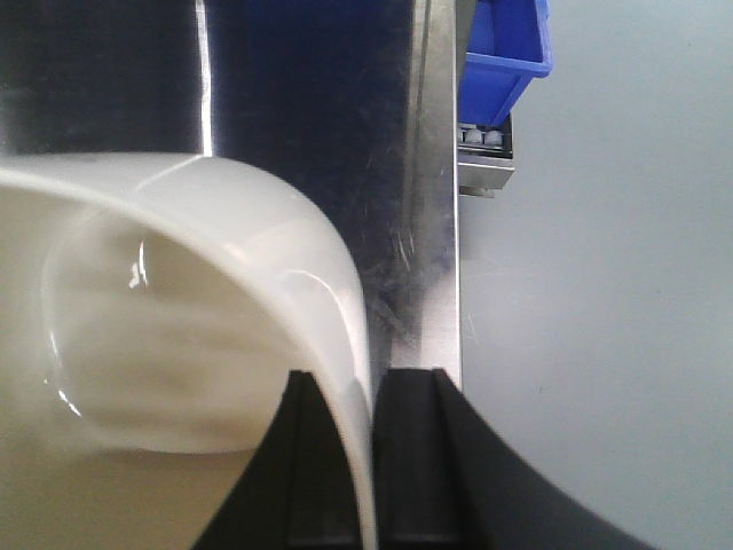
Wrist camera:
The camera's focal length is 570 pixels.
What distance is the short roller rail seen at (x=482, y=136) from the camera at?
103.6 centimetres
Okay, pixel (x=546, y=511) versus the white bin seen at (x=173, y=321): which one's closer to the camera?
Pixel (x=546, y=511)
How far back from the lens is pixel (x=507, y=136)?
103.6 centimetres
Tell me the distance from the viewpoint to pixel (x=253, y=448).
17.1 centimetres
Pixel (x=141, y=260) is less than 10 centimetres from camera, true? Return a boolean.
False
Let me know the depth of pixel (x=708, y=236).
119.6 centimetres
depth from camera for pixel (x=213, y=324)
17.1 centimetres
